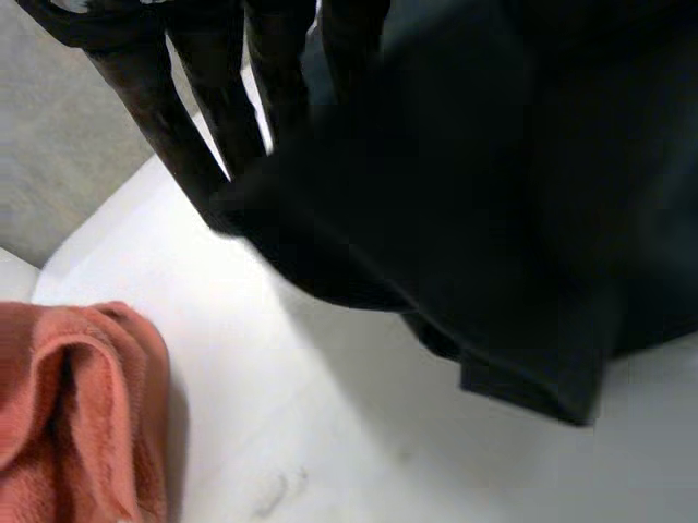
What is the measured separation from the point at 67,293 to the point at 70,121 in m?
0.239

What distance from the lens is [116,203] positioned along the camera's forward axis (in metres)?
0.577

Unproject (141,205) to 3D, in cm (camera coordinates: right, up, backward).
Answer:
(-24.1, 6.9, -49.1)

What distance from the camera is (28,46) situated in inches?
19.66

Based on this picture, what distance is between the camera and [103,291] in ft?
1.390

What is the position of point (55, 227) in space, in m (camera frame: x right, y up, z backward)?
(-0.417, 0.054, -0.600)

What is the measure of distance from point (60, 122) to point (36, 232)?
160 millimetres

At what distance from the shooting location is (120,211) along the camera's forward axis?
548 mm

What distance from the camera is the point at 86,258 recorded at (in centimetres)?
48.6

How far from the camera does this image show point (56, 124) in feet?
1.790

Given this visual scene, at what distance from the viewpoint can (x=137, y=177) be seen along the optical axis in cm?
59.0

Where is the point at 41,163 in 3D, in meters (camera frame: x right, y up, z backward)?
(-0.406, 0.134, -0.559)

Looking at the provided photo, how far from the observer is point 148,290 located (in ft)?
1.238

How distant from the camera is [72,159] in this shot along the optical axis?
57.1 centimetres
